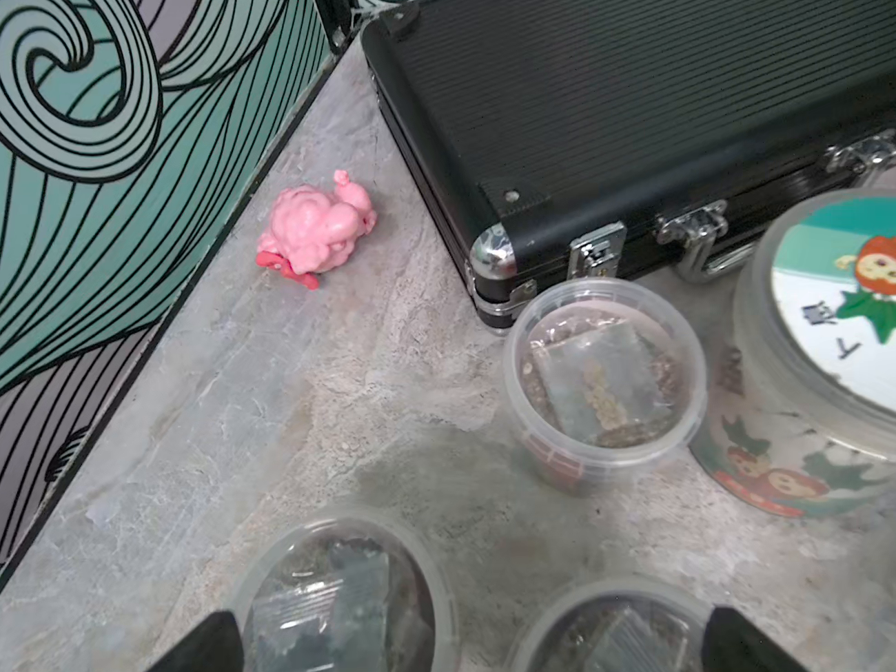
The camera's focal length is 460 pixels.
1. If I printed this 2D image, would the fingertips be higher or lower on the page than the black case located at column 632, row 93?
lower
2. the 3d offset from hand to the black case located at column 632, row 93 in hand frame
7.8 centimetres to the right / 9.5 centimetres up / 19.2 centimetres forward
